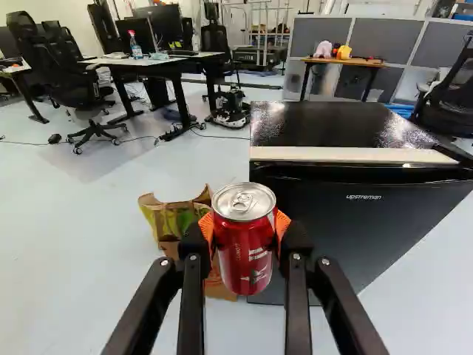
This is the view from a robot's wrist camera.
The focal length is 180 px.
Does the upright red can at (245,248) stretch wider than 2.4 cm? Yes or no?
Yes
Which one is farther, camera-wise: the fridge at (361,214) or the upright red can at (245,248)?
The fridge is further.
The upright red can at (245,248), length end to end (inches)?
Looks like 4.3 in.
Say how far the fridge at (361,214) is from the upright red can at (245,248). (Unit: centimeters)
That's roughly 36.6 cm.
